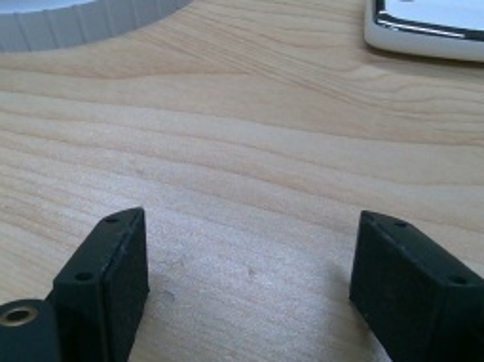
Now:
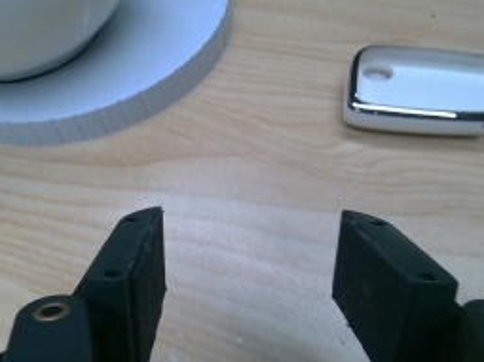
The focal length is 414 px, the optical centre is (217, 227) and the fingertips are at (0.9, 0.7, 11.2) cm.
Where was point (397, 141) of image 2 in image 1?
[424, 68]
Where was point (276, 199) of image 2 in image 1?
[288, 121]
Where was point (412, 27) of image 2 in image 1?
out of view
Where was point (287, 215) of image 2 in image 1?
[302, 137]
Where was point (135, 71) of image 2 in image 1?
out of view
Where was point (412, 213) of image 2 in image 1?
[446, 142]
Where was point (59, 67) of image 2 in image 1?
out of view
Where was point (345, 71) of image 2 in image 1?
out of view
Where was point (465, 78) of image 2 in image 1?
out of view
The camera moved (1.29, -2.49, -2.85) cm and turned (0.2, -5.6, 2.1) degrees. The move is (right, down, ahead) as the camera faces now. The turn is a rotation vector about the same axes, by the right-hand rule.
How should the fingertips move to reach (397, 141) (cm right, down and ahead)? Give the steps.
Same point in image 1: (424, 68)
Lens distortion: small
Corrected for the turn = (424, 68) rotated by (-0.2, 5.6, -2.1) degrees = (471, 52)
Disparity in y = 52 - 141 = -89 px
Pixels from centre = 52 - 227 = -175 px
Depth = (focal length * move down - pixels from centre * move ahead) / disparity = (414 * (-2.49) - (-175) * (-2.85)) / (-89) = (-1030.86 - 498.75) / (-89) = -1529.61 / (-89) = 17.2 cm
Right of the camera = (x - centre x) * depth / focal length = (397 - 217) * 17.2 / 414 = 7.5 cm
Down from the camera = (y - centre y) * depth / focal length = (141 - 227) * 17.2 / 414 = -3.6 cm
Offset = (right, down, depth) - fingertips = (7.5, -3.6, 17.2) - (0.9, 0.7, 11.2) = (6.6, -4.3, 6.0) cm
Between the fingers? no
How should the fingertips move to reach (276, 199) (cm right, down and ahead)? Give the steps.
Same point in image 1: (288, 121)
Lens distortion: small
Corrected for the turn = (288, 121) rotated by (-0.2, 5.6, -2.1) degrees = (326, 117)
Disparity in y = 117 - 199 = -82 px
Pixels from centre = 117 - 227 = -110 px
Depth = (focal length * move down - pixels from centre * move ahead) / disparity = (414 * (-2.49) - (-110) * (-2.85)) / (-82) = (-1030.86 - 313.5) / (-82) = -1344.36 / (-82) = 16.4 cm
Right of the camera = (x - centre x) * depth / focal length = (276 - 217) * 16.4 / 414 = 2.3 cm
Down from the camera = (y - centre y) * depth / focal length = (199 - 227) * 16.4 / 414 = -1.1 cm
Offset = (right, down, depth) - fingertips = (2.3, -1.1, 16.4) - (0.9, 0.7, 11.2) = (1.4, -1.8, 5.2) cm
Between the fingers? no
